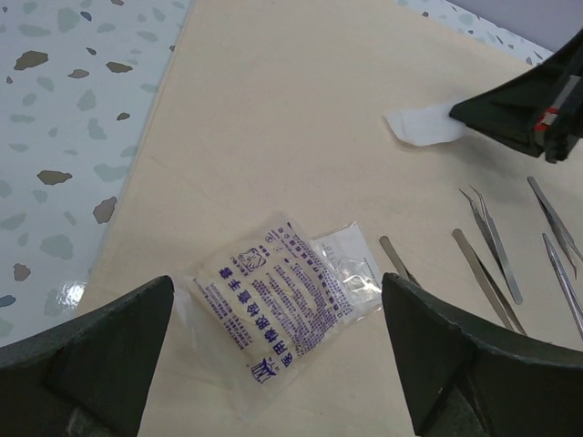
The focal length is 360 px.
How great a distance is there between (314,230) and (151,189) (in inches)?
4.84

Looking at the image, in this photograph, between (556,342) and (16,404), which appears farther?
(556,342)

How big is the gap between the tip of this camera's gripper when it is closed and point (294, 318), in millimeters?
79

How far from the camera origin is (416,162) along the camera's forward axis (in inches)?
13.53

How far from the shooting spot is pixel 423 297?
11.3 cm

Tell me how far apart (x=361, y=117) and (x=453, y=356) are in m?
0.29

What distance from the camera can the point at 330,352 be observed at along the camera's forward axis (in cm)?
24.4

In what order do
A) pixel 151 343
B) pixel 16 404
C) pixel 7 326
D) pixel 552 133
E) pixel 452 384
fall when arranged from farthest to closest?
pixel 552 133 → pixel 7 326 → pixel 151 343 → pixel 452 384 → pixel 16 404

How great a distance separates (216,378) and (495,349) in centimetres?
18.2

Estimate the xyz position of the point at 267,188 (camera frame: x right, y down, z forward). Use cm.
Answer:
(-2.3, -2.5, 27.8)

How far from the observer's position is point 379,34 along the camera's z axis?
1.324ft

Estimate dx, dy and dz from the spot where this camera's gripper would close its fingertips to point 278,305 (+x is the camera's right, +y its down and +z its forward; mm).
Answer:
(-4, 27, 70)

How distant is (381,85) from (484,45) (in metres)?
0.21

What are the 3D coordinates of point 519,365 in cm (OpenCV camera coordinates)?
(3.9, 2.5, 6.1)

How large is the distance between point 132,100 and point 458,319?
0.898 ft

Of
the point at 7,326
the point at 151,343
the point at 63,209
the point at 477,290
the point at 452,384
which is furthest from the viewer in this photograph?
the point at 477,290

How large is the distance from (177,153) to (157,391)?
16.2 centimetres

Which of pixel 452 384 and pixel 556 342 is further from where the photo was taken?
pixel 556 342

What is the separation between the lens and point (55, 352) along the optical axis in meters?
0.07

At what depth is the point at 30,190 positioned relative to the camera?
22.4 cm

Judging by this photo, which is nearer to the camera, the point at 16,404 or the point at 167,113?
the point at 16,404

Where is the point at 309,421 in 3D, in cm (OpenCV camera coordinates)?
(0.7, 12.7, 22.2)

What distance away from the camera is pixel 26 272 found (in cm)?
20.6

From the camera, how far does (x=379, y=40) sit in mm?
399

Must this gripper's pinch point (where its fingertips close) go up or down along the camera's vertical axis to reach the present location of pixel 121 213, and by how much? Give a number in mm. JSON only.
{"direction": "up", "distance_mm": 30}

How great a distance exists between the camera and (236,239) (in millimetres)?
254

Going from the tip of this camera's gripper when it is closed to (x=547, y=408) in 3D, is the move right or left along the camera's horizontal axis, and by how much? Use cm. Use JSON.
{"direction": "right", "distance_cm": 4.8}
